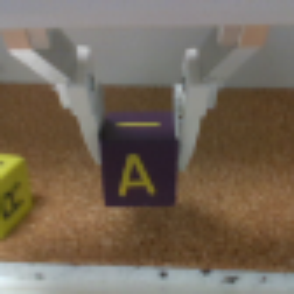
[request] how wide the purple block at (141, 162) is? Reply in plain English.
[reply] The estimated width of the purple block at (141, 162) is 0.037 metres.
